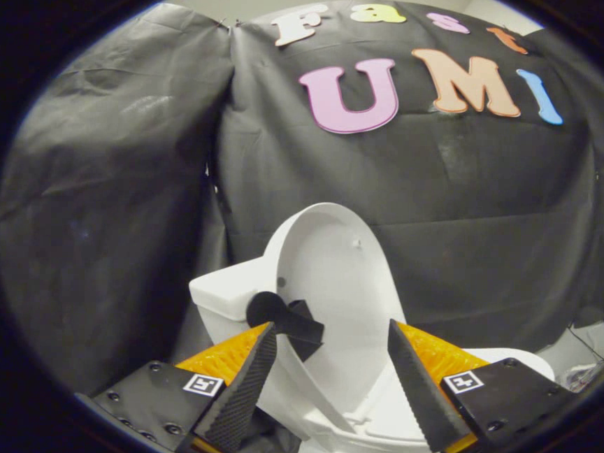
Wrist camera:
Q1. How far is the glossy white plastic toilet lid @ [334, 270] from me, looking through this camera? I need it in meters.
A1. 0.372 m

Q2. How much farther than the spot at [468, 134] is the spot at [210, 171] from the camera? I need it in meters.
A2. 0.249 m

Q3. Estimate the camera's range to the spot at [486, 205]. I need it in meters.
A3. 0.514 m

